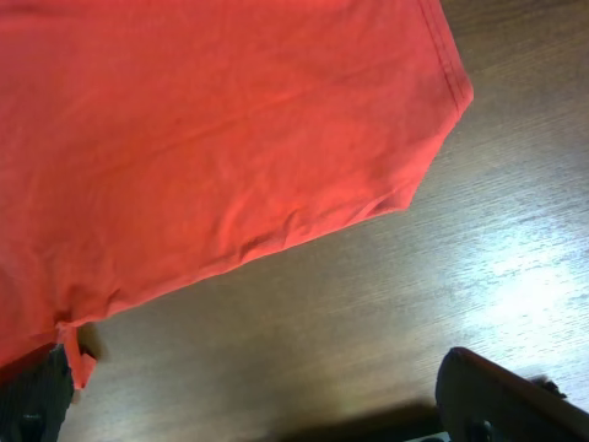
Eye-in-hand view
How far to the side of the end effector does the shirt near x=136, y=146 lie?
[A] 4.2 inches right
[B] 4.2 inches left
[B]
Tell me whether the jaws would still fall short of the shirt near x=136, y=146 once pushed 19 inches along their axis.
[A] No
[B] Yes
[A]
